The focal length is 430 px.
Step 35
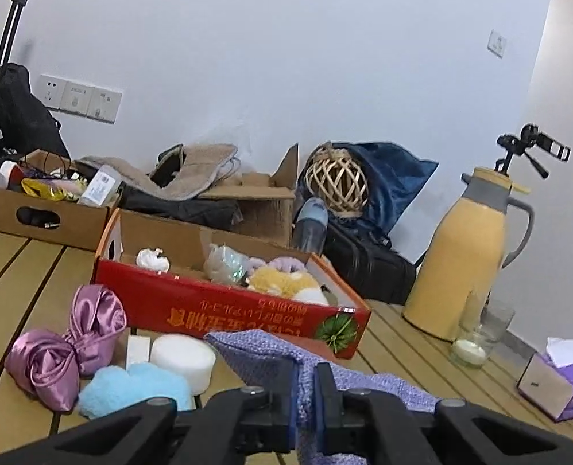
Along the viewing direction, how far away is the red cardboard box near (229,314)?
That's 0.454 meters.
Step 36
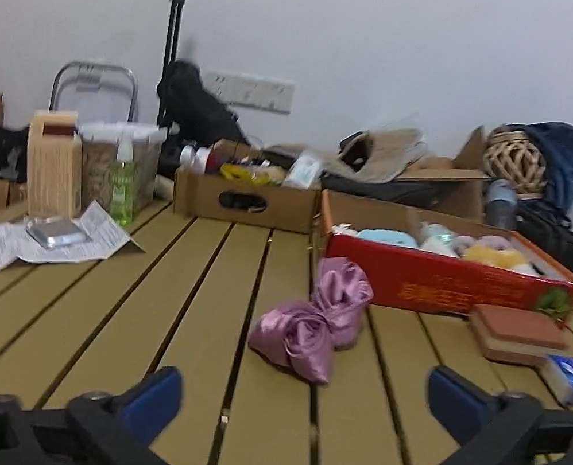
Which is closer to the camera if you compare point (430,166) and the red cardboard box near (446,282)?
That's the red cardboard box near (446,282).
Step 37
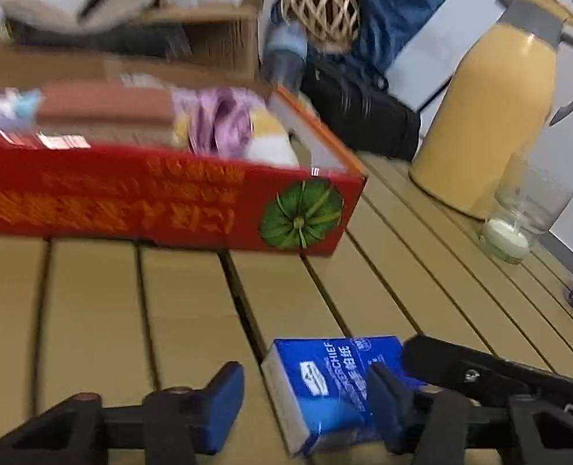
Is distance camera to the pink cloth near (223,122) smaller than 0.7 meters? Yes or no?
yes
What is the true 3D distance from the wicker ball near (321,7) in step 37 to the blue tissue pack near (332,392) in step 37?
My estimate is 0.867 meters.
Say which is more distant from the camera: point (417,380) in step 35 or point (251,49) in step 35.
Point (251,49) in step 35 is farther.
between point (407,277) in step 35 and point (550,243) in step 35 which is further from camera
The farther one is point (550,243) in step 35.
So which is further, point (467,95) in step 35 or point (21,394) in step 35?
Point (467,95) in step 35, by depth.
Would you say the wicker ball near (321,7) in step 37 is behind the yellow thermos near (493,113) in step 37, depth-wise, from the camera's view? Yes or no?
yes
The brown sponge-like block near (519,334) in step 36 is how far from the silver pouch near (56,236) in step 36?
0.528 meters
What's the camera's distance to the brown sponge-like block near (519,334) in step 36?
Its depth is about 0.366 meters.
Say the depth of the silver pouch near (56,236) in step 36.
Close to 0.471 meters.
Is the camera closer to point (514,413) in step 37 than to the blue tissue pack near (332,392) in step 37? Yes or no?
yes
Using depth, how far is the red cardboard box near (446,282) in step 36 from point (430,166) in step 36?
Close to 0.718 meters.
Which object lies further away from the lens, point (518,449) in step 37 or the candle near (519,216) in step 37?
It would be the candle near (519,216) in step 37.
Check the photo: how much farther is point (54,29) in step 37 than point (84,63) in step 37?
Approximately 0.073 meters.
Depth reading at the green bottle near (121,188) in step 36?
Roughly 0.551 meters from the viewpoint.
